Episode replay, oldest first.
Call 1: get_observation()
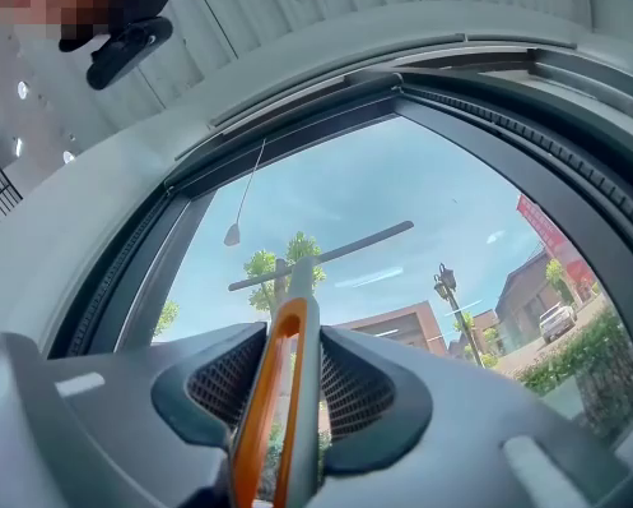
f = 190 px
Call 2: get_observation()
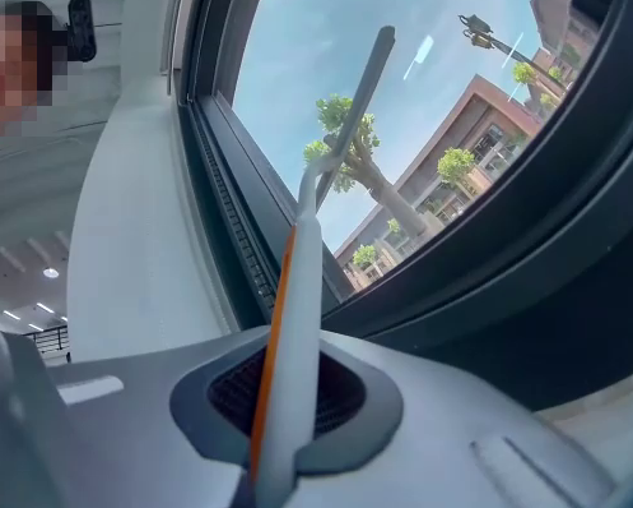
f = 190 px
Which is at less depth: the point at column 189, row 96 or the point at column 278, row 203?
the point at column 278, row 203
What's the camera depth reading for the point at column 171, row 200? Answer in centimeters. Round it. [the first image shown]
53 centimeters
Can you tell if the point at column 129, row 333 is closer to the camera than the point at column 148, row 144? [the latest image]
yep
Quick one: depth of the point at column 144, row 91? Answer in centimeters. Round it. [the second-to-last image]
83 centimeters
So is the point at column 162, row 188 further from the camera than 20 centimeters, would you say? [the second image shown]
yep
